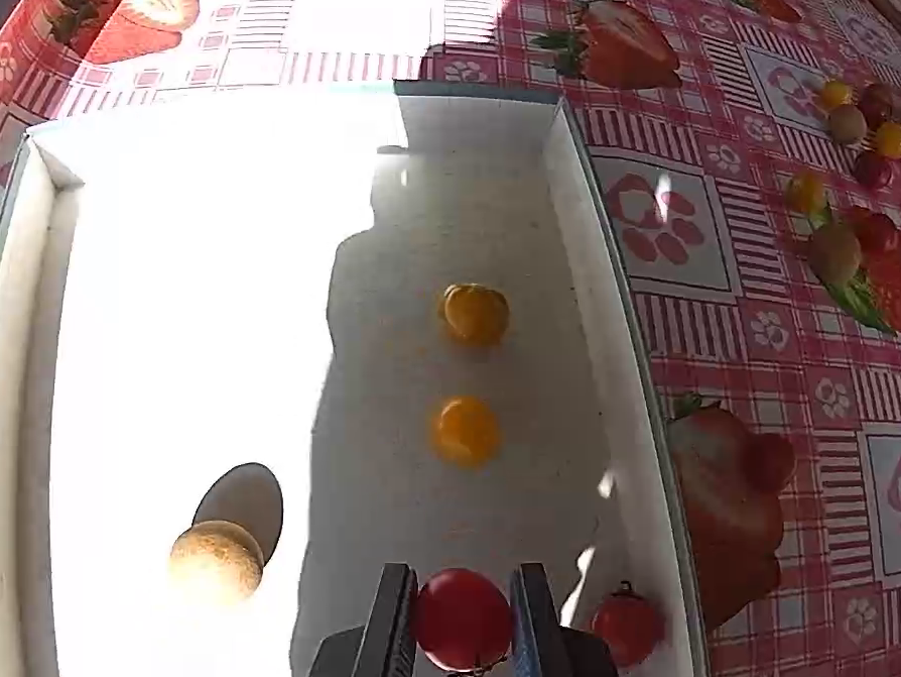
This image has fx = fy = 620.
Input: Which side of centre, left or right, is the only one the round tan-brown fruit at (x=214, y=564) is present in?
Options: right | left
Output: left
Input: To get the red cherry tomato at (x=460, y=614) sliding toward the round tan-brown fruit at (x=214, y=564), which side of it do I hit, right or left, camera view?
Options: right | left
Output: right
